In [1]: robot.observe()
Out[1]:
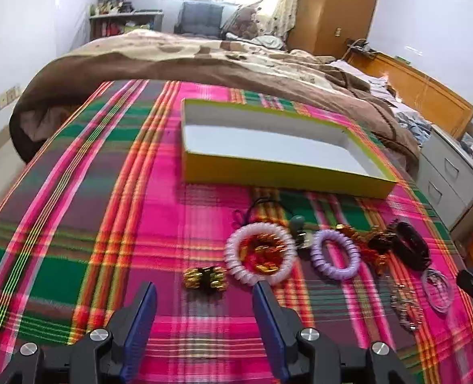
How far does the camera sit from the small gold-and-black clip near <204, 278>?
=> 152 mm
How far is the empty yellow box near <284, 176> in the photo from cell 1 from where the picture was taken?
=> 248 mm
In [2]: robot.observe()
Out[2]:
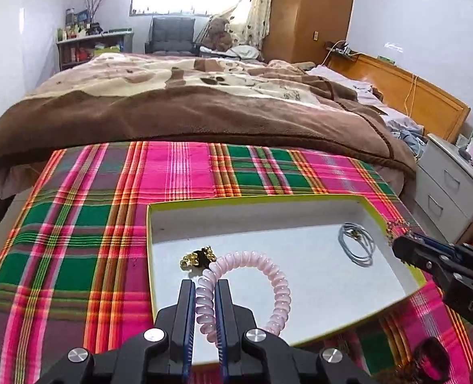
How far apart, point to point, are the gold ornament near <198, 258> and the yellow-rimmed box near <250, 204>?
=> 86 mm
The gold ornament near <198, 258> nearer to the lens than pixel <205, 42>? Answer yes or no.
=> yes
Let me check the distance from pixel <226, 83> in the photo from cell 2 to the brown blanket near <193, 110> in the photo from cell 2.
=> 382 mm
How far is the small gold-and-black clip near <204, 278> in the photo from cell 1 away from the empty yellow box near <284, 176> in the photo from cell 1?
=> 138 mm
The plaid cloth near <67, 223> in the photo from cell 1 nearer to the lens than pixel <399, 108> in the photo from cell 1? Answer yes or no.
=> yes
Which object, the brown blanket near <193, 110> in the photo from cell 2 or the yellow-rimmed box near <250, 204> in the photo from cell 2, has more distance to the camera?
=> the brown blanket
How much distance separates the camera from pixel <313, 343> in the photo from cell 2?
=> 168 mm
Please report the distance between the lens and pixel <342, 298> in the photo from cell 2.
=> 214 mm
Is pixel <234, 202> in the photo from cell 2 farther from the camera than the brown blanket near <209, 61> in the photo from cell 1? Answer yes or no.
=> no
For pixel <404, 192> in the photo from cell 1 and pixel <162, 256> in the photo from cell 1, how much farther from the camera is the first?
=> 182 mm
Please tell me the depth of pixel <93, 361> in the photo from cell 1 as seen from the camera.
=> 51 mm
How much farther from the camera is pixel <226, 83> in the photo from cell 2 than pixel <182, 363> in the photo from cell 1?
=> 895 mm
